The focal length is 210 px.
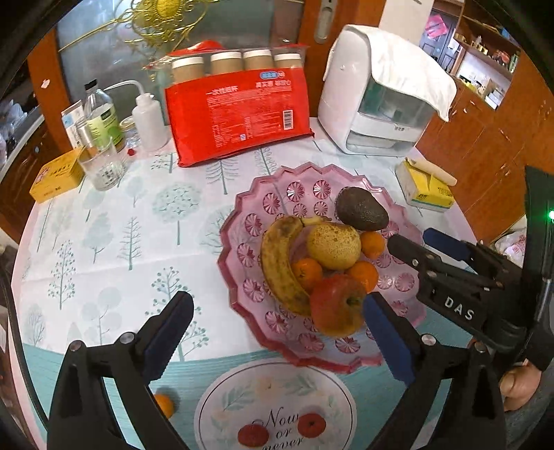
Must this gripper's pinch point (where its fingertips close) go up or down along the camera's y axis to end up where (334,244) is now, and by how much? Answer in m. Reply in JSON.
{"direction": "up", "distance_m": 0.023}

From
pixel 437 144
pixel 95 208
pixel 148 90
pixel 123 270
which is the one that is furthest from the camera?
pixel 437 144

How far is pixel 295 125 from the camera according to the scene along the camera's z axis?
39.8 cm

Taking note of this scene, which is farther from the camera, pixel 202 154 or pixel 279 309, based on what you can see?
pixel 202 154

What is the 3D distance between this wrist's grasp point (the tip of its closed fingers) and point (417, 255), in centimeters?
10.7

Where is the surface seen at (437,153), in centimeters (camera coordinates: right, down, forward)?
(149.0, -74.7, 143.7)

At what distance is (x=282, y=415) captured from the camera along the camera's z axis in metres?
0.187

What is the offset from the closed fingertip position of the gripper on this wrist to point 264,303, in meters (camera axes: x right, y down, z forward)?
(-0.012, 0.038, 0.089)

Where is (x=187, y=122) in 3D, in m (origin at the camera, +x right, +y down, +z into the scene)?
(-0.146, -0.185, 0.295)

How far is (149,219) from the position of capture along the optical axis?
0.984 feet

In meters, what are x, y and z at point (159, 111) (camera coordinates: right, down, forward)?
(-0.235, -0.251, 0.332)

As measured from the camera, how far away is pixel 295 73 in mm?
326

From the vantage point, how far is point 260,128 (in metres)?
0.363

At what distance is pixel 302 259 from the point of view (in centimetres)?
25.5

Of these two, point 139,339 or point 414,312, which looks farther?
point 414,312

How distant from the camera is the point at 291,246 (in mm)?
256

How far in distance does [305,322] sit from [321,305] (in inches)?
1.93

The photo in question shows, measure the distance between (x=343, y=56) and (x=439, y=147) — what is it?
181.1 centimetres

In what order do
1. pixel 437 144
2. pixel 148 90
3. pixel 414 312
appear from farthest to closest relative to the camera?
1. pixel 437 144
2. pixel 148 90
3. pixel 414 312

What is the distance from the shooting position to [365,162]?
0.441 m

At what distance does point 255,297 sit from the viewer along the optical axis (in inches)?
8.51

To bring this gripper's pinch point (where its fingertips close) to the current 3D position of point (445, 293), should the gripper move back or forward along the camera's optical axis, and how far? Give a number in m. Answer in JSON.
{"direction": "back", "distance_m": 0.040}

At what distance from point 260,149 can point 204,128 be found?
13.6 cm

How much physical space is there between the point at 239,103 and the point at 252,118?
40 mm

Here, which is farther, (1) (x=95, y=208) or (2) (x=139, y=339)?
(1) (x=95, y=208)

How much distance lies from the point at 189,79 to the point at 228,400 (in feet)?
1.500

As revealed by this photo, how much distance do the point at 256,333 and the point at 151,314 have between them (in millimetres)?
155
